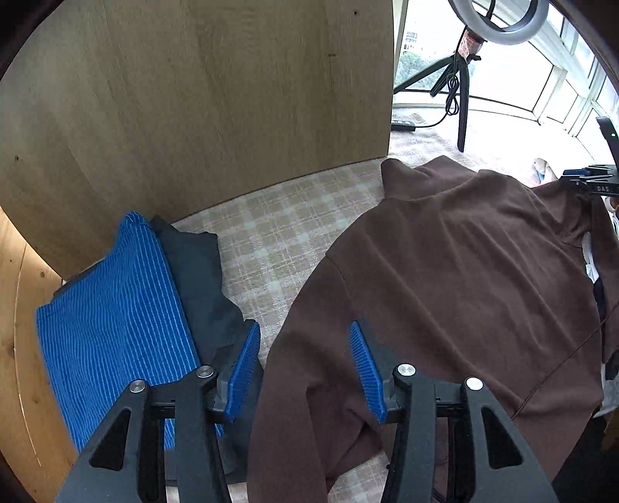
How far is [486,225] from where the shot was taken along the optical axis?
0.764 feet

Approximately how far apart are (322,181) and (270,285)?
0.148 m

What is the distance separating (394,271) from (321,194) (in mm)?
130

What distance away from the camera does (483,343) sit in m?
0.180

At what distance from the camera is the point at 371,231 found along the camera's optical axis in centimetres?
24.0

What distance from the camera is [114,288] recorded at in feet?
0.653

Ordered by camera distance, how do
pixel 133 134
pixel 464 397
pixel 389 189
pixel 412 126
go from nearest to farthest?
pixel 464 397, pixel 133 134, pixel 389 189, pixel 412 126

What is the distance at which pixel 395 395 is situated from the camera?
0.067 m

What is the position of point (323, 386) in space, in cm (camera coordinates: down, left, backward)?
(10.0, -1.6, -17.3)

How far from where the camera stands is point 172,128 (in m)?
0.163

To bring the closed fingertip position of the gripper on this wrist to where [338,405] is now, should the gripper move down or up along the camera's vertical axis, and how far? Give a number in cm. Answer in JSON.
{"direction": "down", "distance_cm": 8.4}

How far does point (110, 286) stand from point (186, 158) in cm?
16.5

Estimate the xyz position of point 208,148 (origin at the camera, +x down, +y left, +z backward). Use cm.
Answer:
(-10.9, 9.3, -20.0)

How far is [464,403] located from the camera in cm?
5.7

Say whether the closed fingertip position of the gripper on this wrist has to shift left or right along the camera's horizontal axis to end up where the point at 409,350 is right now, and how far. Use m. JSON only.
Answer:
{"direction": "right", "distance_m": 0.097}

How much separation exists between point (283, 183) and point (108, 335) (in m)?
0.273

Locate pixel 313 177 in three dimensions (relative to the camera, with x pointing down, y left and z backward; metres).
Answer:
(-0.108, -0.012, -0.294)

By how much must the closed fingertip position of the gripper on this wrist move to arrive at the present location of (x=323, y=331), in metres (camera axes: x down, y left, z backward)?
(0.025, -0.016, -0.066)

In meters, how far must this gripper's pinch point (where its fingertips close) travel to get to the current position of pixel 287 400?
0.080

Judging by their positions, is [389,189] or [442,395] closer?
[442,395]

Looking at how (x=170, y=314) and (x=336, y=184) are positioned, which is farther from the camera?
(x=336, y=184)

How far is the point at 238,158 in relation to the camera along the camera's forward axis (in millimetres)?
227

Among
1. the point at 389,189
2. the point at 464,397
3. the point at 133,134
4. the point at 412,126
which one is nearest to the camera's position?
the point at 464,397

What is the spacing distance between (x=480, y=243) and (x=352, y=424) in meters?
0.243

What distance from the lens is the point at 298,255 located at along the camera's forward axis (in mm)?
254

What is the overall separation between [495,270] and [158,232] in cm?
38.6

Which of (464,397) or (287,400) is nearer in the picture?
(464,397)
